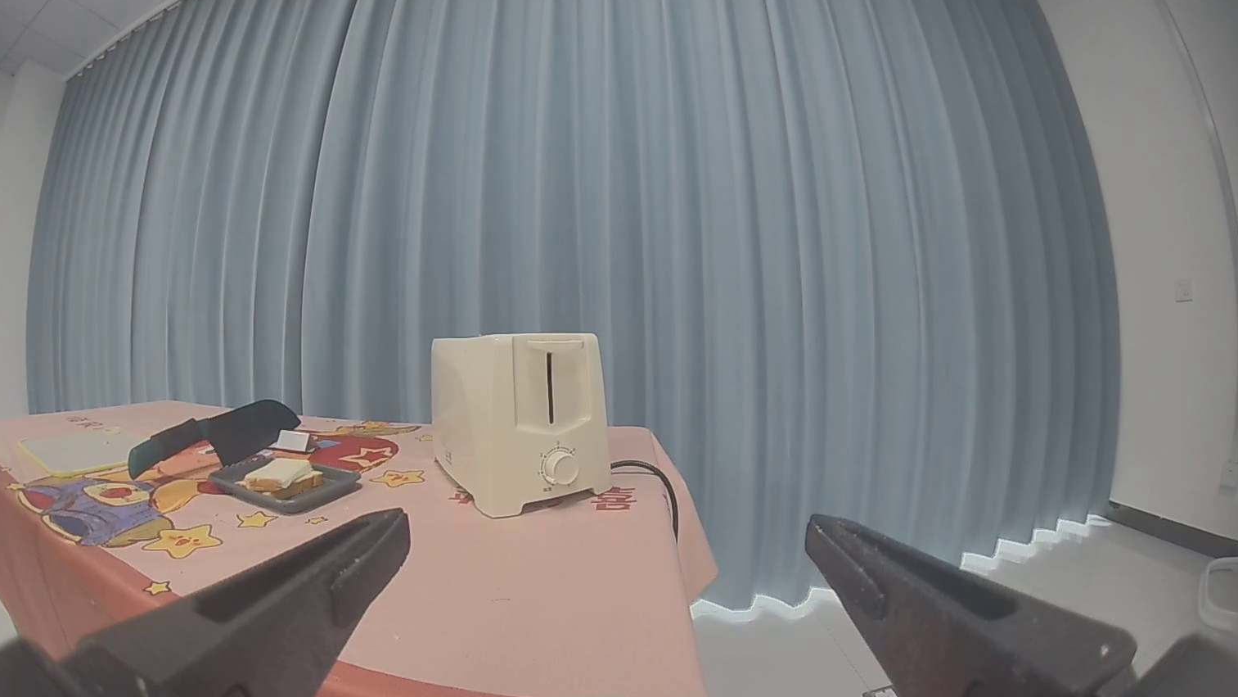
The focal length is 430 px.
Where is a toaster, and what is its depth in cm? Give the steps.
Position in the image: (520, 424)
Edges: (515, 334), (526, 506)
Span in the image = √((526 − 515)² + (506 − 334)²) = 172 px
Real span ≈ 15.4 cm
Distance from the camera = focal length × real span ÷ span in the image = 430 × 15.4 ÷ 172 = 38.5 cm
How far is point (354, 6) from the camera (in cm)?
136.7
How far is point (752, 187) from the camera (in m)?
1.266
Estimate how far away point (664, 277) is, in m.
1.267
